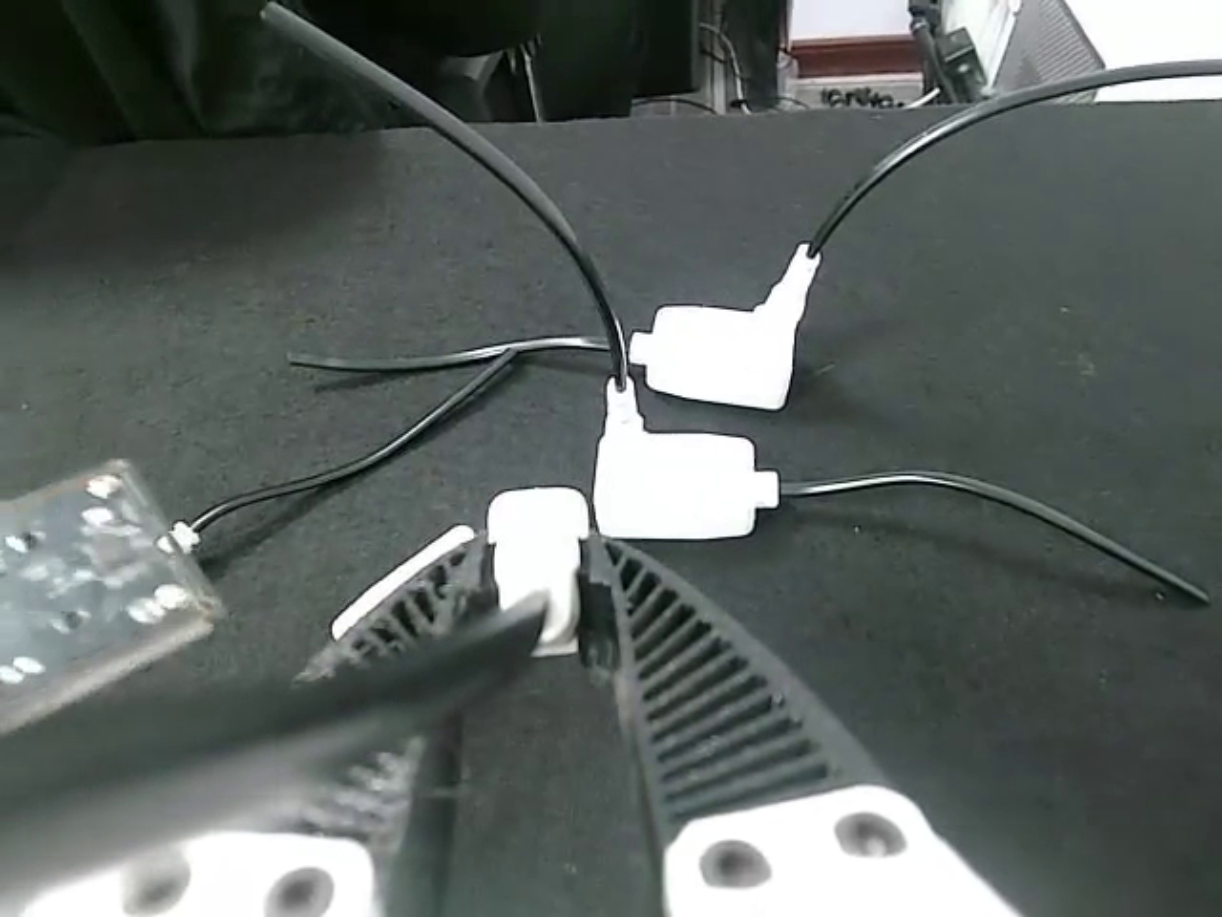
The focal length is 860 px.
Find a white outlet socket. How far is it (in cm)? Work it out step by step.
Pixel: (678, 484)
Edge pixels: (596, 457), (778, 477)
Size in the image = √((778 - 596)² + (477 - 457)²) = 183 px
Real size ≈ 5.6 cm
Distance = focal length × real size / size in the image = 860 × 5.6 / 183 = 26.3 cm
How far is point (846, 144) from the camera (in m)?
0.38
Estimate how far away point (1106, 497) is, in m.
0.26
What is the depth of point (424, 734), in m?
0.09
